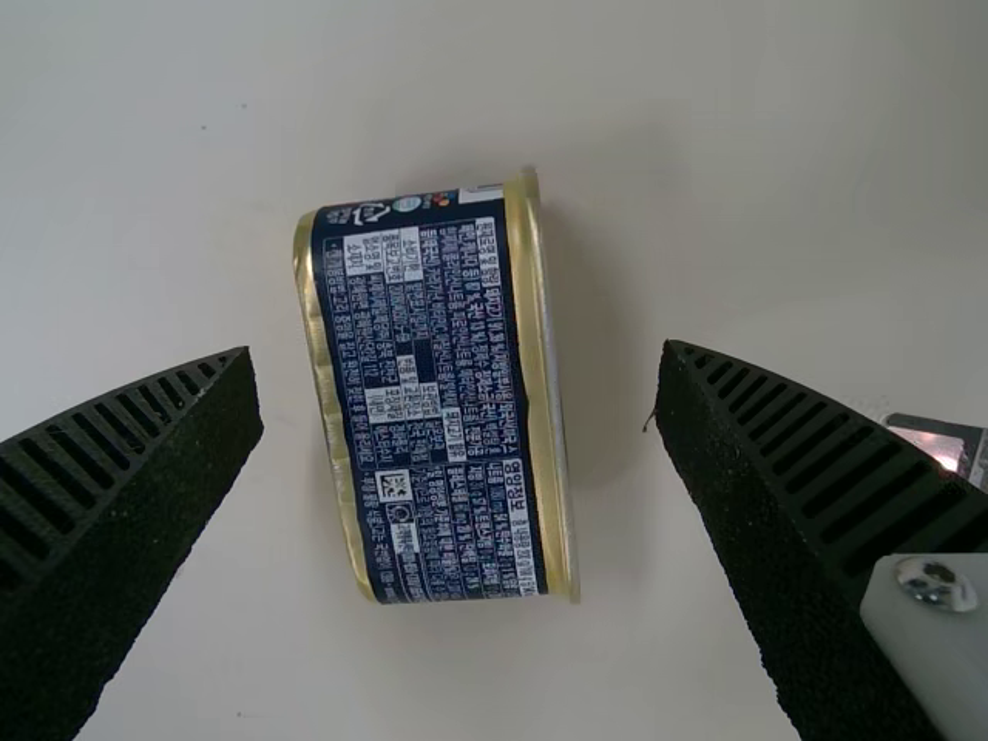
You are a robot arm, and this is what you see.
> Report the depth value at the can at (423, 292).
It's about 119 mm away.
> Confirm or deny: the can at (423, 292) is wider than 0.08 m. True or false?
false
